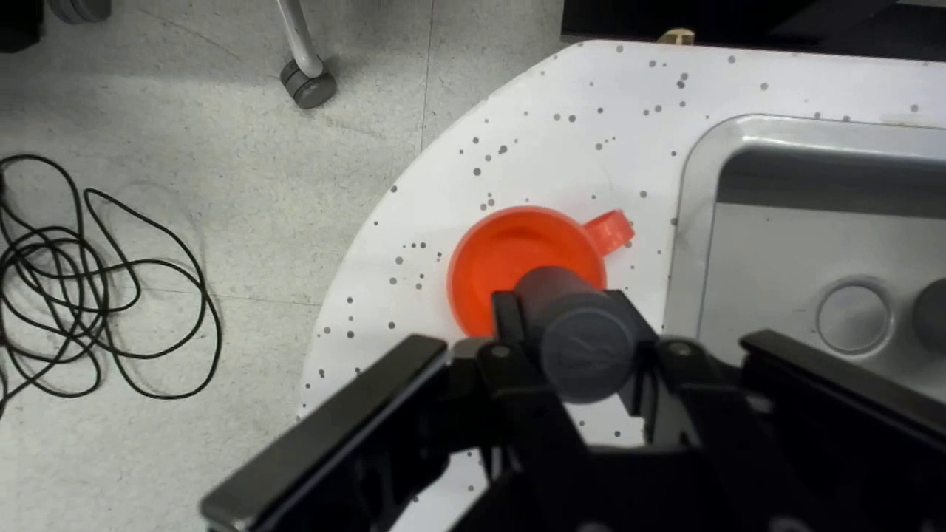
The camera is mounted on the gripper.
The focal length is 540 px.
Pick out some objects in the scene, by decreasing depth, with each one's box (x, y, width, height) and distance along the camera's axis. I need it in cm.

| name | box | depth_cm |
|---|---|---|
| black cable | [0, 154, 222, 264] | 84.2 |
| caster wheel | [280, 60, 57, 49] | 75.6 |
| metal sink | [665, 115, 281, 285] | 29.4 |
| red cup | [448, 206, 186, 130] | 23.4 |

